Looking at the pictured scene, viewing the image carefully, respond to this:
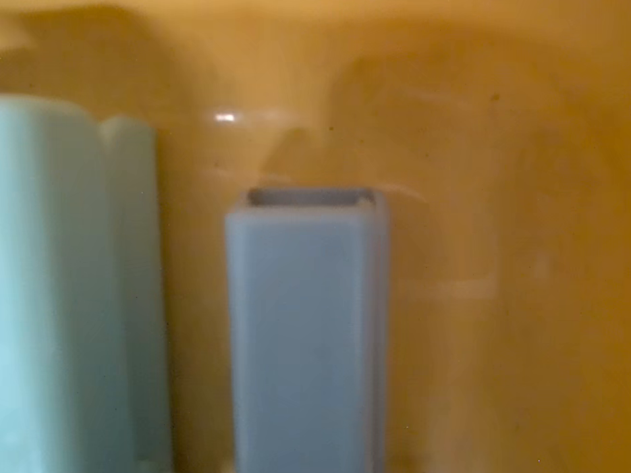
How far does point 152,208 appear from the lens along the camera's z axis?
3.42 inches

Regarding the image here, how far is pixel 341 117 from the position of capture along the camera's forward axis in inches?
3.43

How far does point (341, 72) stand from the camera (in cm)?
8.5

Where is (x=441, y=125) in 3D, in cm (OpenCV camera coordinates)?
(2.4, -2.0, 8.7)

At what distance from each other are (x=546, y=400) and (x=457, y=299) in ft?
0.09

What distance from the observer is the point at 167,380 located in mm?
94

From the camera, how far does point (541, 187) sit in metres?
0.09

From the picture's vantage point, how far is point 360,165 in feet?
0.29

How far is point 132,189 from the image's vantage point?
0.264 ft

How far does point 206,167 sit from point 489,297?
0.06 meters

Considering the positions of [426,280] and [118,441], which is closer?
[118,441]

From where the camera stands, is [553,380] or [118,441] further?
[553,380]

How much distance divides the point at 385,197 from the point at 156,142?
0.151 ft

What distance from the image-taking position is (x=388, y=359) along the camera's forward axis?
97 millimetres

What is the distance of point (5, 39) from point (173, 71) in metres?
0.03

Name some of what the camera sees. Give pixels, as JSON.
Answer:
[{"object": "grey pruning pliers", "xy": [309, 337]}]

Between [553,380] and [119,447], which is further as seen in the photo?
[553,380]

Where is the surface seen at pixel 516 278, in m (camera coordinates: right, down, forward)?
(0.041, 0.008, 0.092)
